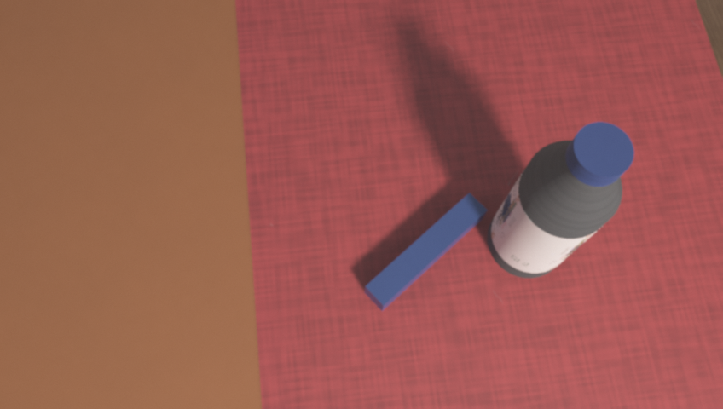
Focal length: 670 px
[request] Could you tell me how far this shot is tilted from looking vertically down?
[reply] 20 deg.
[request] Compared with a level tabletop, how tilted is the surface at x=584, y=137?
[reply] 0 deg.
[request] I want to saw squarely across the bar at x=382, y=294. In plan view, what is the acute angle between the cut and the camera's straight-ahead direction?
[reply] 43 deg.
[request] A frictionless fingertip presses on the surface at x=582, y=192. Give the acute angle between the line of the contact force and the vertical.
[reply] 65 deg.
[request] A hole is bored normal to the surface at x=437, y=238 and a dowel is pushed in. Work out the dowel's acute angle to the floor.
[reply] 90 deg.
